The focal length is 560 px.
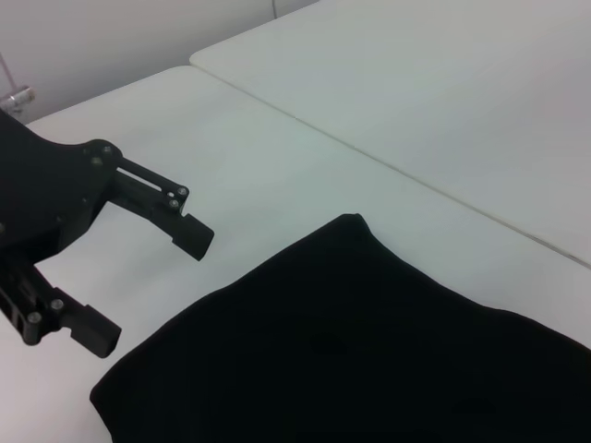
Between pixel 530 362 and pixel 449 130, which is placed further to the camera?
pixel 449 130

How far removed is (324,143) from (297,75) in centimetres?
17.1

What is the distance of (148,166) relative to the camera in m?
0.570

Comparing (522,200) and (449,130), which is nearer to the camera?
(522,200)

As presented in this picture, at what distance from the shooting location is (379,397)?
0.326m

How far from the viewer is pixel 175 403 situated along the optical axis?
336mm

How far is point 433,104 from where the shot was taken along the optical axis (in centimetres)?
59.5

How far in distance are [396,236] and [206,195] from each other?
18.4 centimetres

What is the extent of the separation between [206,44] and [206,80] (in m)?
0.149

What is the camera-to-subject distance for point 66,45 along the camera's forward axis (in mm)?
733

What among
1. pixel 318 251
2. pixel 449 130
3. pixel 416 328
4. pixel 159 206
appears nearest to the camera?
pixel 159 206

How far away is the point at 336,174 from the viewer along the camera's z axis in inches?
20.35

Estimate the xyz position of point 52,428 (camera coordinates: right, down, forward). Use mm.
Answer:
(-150, 124, 341)

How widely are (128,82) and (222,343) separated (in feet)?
1.816

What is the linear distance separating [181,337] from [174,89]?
42.7cm

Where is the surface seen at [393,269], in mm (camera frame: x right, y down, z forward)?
(67, 33, 404)

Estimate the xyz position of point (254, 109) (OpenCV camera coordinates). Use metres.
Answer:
(-0.053, -0.130, 0.639)

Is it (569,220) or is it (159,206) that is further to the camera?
(569,220)

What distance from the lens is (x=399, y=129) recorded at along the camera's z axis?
0.564 metres

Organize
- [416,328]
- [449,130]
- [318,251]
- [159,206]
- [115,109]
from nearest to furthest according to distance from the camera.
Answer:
[159,206] < [416,328] < [318,251] < [449,130] < [115,109]

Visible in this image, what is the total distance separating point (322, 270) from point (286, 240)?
5.3cm

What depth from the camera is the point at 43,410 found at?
0.352 meters

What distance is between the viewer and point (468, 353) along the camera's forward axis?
343mm
